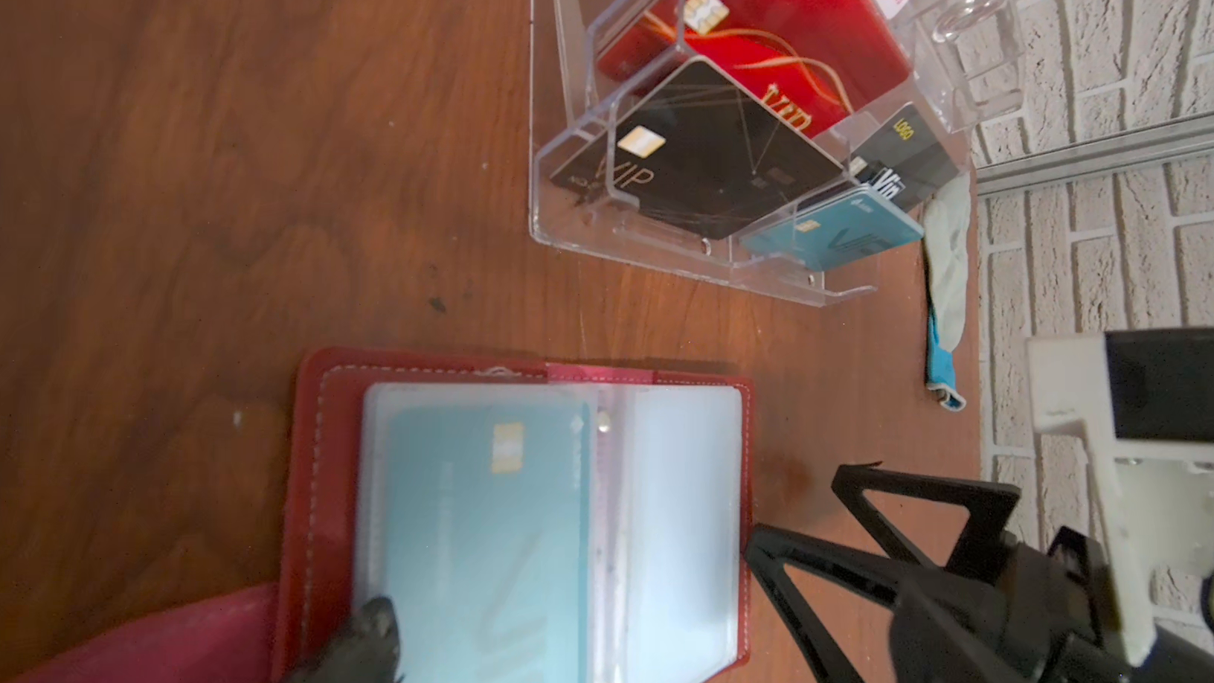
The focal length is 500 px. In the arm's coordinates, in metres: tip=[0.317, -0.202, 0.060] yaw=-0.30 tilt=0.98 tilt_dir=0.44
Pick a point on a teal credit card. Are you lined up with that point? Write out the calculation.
Teal credit card: at (474, 488)
Going straight down, the gripper lands at: (518, 573)
Gap right in the image ~ -0.013 m
Gap up in the image ~ 0.020 m
Image right, in the arm's axes = (cos(yaw), sin(yaw)) = (cos(-0.30), sin(-0.30)) = (0.955, -0.296)
Image up, in the arm's axes = (-sin(yaw), cos(yaw)) = (0.296, 0.955)
Move = gap right * image right + gap up * image up = -0.013 * (0.955, -0.296) + 0.020 * (0.296, 0.955) = (-0.006, 0.023) m
New position = tip + move = (0.317, -0.202) + (-0.006, 0.023) = (0.311, -0.179) m
Distance to move = sqrt((-0.006)**2 + 0.023**2) = 0.024 m
Lined up (within 0.02 m)? 0.024 >= 0.02, so no
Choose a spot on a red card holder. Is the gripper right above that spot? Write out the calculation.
Red card holder: at (340, 373)
Going straight down, the gripper lands at: (518, 573)
Gap right in the image ~ -0.040 m
Gap up in the image ~ 0.044 m
Image right, in the arm's axes = (cos(yaw), sin(yaw)) = (cos(-0.30), sin(-0.30)) = (0.955, -0.296)
Image up, in the arm's axes = (-sin(yaw), cos(yaw)) = (0.296, 0.955)
Move = gap right * image right + gap up * image up = -0.040 * (0.955, -0.296) + 0.044 * (0.296, 0.955) = (-0.025, 0.054) m
New position = tip + move = (0.317, -0.202) + (-0.025, 0.054) = (0.292, -0.148) m
Distance to move = sqrt((-0.025)**2 + 0.054**2) = 0.060 m
Lined up (within 0.02 m)? 0.060 >= 0.02, so no
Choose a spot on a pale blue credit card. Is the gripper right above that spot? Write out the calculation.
Pale blue credit card: at (855, 225)
Going straight down, the gripper lands at: (518, 573)
Gap right in the image ~ 0.141 m
Gap up in the image ~ 0.109 m
Image right, in the arm's axes = (cos(yaw), sin(yaw)) = (cos(-0.30), sin(-0.30)) = (0.955, -0.296)
Image up, in the arm's axes = (-sin(yaw), cos(yaw)) = (0.296, 0.955)
Move = gap right * image right + gap up * image up = 0.141 * (0.955, -0.296) + 0.109 * (0.296, 0.955) = (0.167, 0.062) m
New position = tip + move = (0.317, -0.202) + (0.167, 0.062) = (0.484, -0.140) m
Distance to move = sqrt(0.167**2 + 0.062**2) = 0.178 m
Lined up (within 0.02 m)? 0.178 >= 0.02, so no
